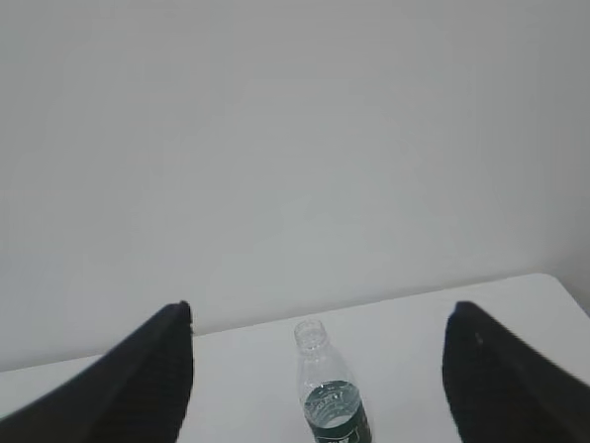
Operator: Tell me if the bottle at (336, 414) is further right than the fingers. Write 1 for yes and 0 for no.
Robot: 1
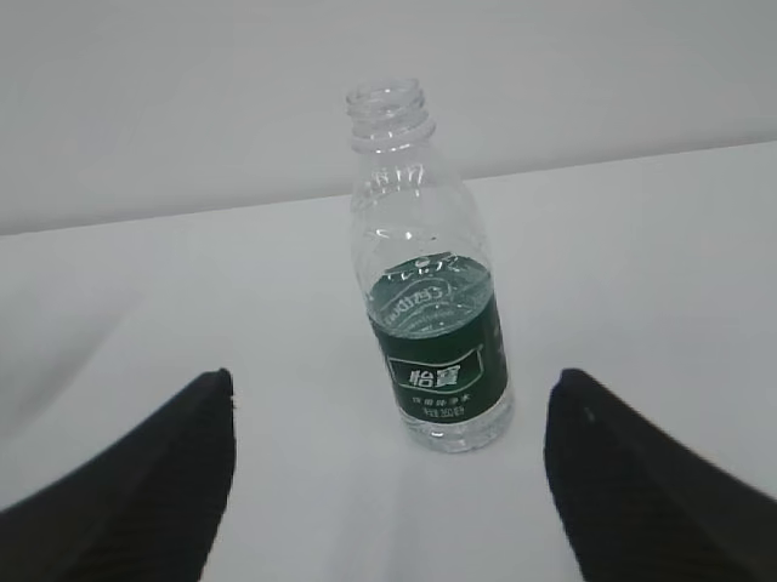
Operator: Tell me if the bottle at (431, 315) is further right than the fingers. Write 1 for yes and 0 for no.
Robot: 1
